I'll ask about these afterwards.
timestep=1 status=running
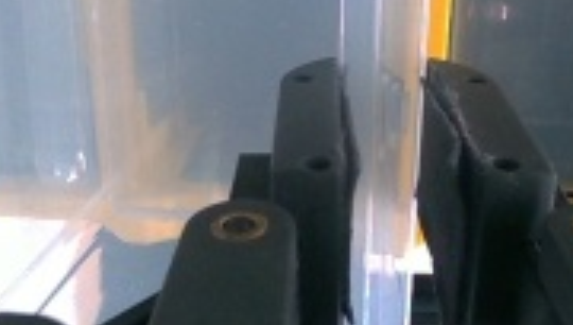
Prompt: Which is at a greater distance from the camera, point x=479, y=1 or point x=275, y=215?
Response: Point x=479, y=1.

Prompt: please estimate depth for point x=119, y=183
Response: 19.8 cm.

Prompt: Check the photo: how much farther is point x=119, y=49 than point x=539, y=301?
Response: 11.3 cm.

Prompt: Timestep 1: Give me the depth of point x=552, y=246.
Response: 7.0 cm.

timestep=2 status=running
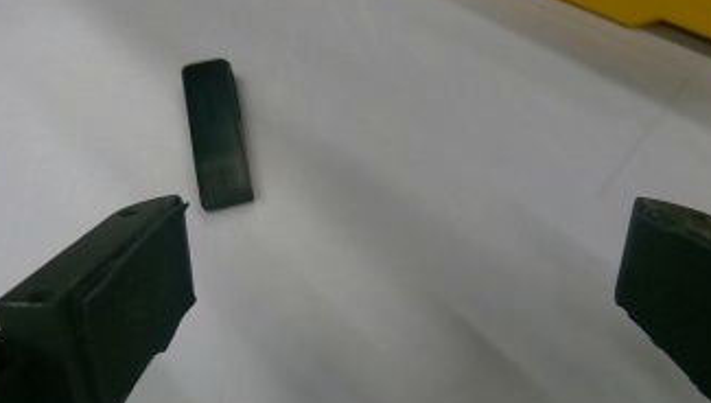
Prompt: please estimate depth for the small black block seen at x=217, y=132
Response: 15.7 cm.

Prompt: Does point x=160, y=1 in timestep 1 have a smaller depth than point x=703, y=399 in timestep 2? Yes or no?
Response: No.

